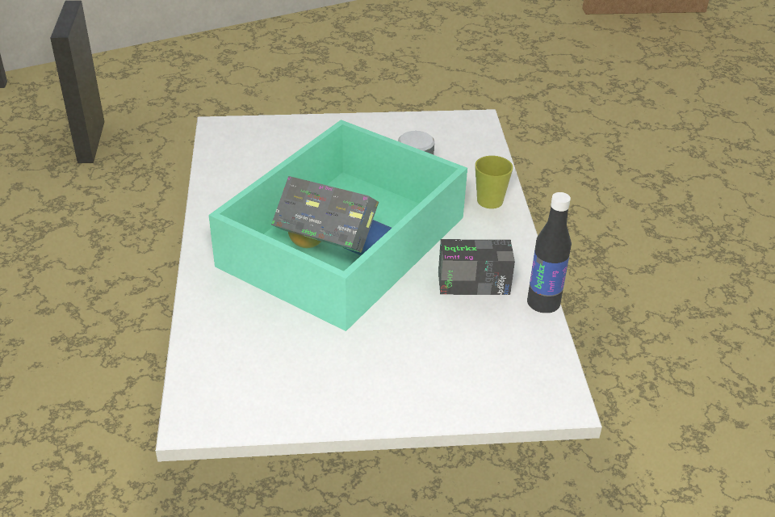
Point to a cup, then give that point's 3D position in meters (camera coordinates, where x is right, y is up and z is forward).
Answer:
(492,180), at (0.207, 0.153, 1.890)

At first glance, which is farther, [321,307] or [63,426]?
[63,426]

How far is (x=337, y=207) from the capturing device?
1700mm

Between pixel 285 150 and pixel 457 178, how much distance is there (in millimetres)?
455

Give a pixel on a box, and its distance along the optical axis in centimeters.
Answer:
[325, 213], 171.0 centimeters

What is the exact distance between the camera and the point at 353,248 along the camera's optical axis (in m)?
1.673

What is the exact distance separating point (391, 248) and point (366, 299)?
0.326 ft

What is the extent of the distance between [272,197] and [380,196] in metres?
0.242

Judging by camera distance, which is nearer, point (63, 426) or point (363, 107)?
point (63, 426)

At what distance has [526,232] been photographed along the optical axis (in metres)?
1.888

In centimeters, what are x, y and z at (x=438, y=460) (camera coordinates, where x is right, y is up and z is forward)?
(12.5, -49.2, 233.8)

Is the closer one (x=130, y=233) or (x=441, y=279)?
(x=441, y=279)

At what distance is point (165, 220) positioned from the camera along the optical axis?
3056mm

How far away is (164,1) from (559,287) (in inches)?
109.17

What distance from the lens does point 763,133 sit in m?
3.542

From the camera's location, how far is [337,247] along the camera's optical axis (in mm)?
1833

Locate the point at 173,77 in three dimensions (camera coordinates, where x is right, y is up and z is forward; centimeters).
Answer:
(-83.7, 71.0, 376.7)

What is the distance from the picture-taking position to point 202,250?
1.822 metres

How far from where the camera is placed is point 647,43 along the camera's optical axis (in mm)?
4086
